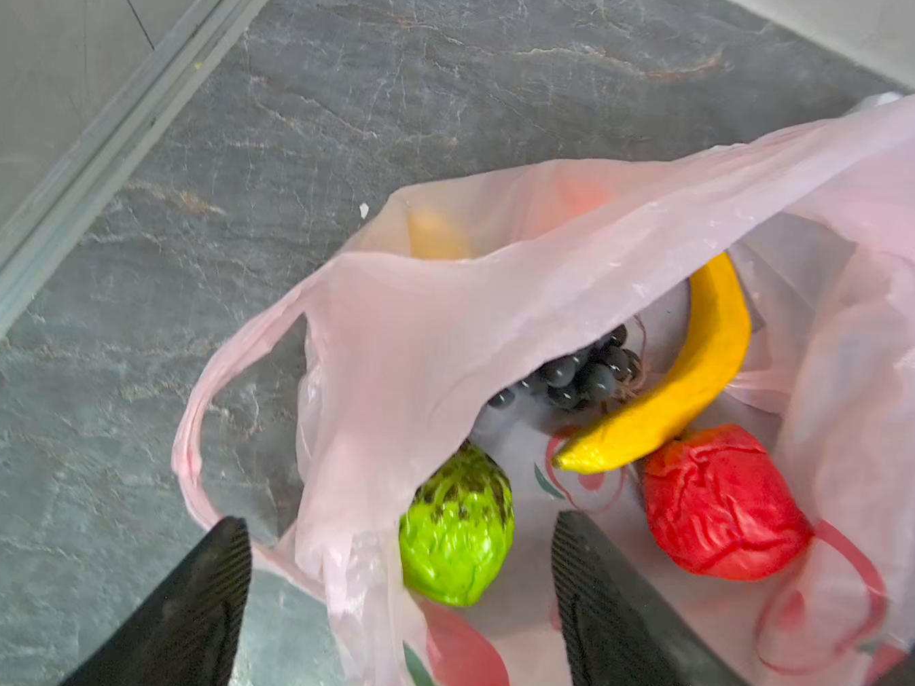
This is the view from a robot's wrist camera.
> which direction does the plastic bag at [867, 217] need to be dragged to reach the red fruit at [727, 523], right or left?
left
> Considering the gripper fingers open to 0.17 m, is the red fruit at [727, 523] too wide to fit between them? Return a boolean.
False
> Taking the plastic bag at [867, 217] as the reference point, is the green bumpy fruit at [460, 523] to the right or to the left in the picture?
left
> To end up at the plastic bag at [867, 217], should the banana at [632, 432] be nudged left or right?
right
> Answer down or up: on screen, which way is the banana from the plastic bag at [867, 217]?
down
> Using the plastic bag at [867, 217] as the anchor, which vertical direction in the image is the red fruit at [727, 523]? Answer up or down.
down
